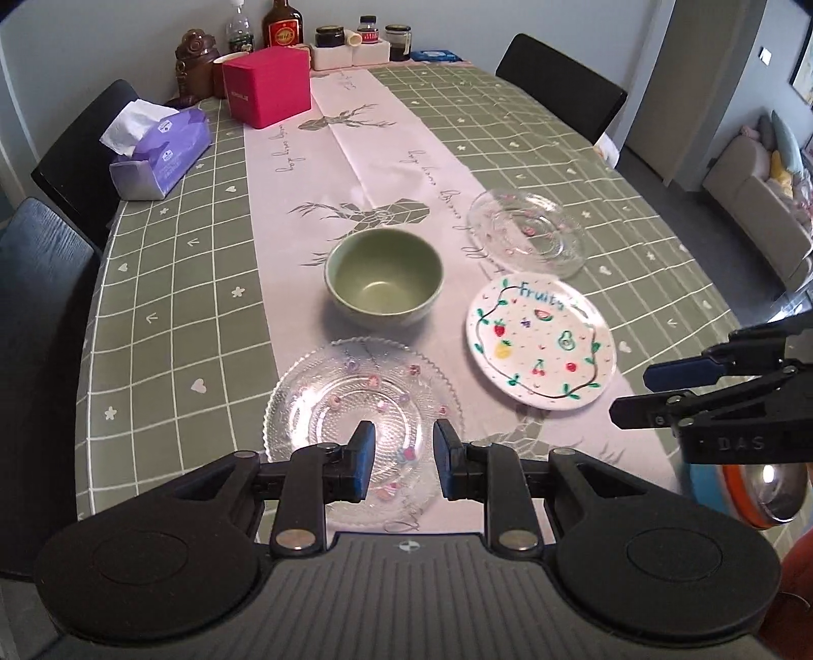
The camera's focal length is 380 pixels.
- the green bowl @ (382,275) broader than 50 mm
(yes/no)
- yes
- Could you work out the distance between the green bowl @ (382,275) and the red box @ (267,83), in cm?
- Around 43.8 cm, point to point.
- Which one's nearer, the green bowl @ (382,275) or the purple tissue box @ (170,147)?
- The green bowl, by the look of it.
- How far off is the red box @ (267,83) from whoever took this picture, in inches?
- It's about 19.2 in away.
